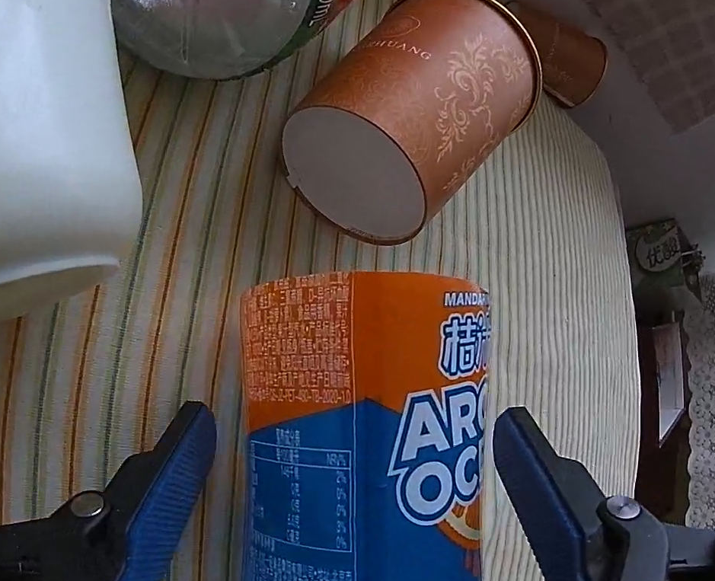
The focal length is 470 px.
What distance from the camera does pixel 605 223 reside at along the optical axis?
0.362m

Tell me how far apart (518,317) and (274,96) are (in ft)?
0.533

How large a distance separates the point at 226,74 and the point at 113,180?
6.8cm

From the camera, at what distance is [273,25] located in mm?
98

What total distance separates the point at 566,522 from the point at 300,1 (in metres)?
0.121

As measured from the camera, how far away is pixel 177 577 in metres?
0.104

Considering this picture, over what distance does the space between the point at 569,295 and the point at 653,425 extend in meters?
0.483

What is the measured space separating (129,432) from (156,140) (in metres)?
0.082

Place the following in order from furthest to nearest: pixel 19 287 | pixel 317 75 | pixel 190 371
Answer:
pixel 317 75, pixel 190 371, pixel 19 287

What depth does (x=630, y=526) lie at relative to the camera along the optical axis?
0.214 ft

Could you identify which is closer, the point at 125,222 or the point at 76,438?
the point at 125,222

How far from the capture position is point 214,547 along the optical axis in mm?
114

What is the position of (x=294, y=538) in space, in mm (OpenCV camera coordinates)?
(-13, 51, 86)

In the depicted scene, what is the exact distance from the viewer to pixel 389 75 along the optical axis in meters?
0.121

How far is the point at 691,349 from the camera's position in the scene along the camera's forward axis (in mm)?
894

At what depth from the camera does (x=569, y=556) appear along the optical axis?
0.068 metres

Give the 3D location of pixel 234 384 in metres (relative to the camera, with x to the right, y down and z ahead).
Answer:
(-0.035, 0.027, 0.129)

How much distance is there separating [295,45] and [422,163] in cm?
4.5

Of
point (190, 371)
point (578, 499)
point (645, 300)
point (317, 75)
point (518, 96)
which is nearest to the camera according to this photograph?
point (578, 499)

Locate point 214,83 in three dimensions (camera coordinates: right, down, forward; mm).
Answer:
(-47, -68, 139)

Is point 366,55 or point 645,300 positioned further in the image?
point 645,300

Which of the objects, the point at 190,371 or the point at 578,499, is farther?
the point at 190,371

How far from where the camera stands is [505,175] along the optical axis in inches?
10.02
